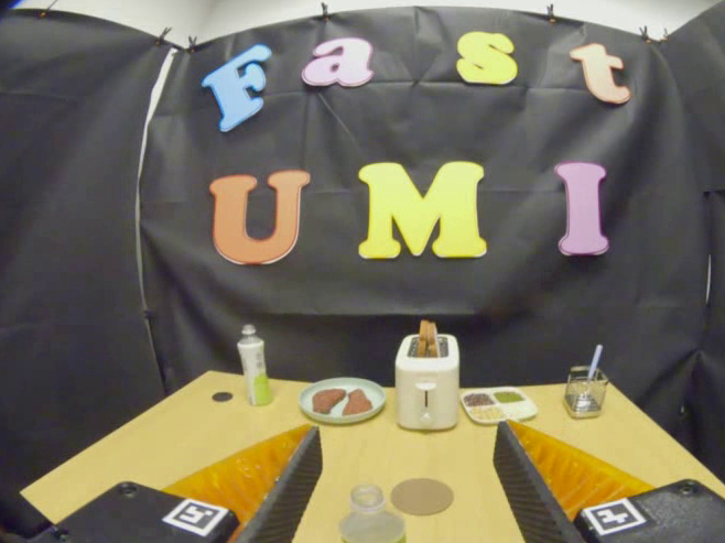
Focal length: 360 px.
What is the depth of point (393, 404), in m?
0.75
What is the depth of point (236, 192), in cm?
91.2
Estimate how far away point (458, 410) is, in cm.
65.2
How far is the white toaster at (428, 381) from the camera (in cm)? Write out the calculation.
True span ~ 11.4 cm
Opposite edges: (396, 381), (458, 381)
Span in the image = 458 - 396 = 62 px
Depth = focal length * true span / span in the image = 360 * 11.4 / 62 = 66.2 cm
